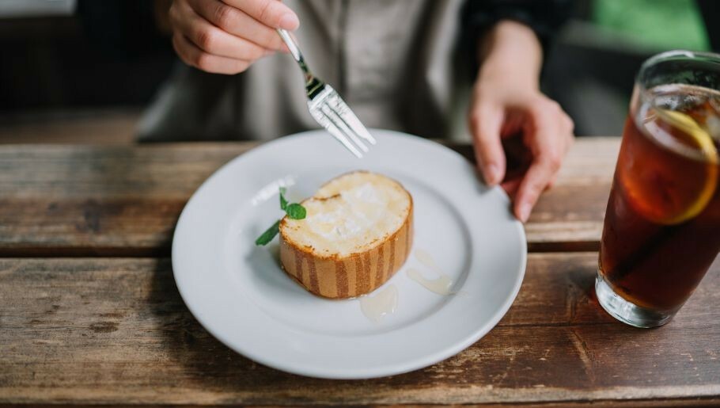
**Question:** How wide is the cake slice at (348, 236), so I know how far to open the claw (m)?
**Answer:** Looks like 0.085 meters.

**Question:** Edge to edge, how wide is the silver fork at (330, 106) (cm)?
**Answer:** I'd estimate 2.2 centimeters.

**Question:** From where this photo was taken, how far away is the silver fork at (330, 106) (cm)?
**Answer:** 55.4 centimeters.

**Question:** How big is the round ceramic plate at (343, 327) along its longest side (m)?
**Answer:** Approximately 0.210 meters.

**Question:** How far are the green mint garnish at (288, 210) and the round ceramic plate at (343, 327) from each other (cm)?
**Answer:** Just about 8.1 centimeters.

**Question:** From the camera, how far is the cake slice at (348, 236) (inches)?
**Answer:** About 19.6 inches.

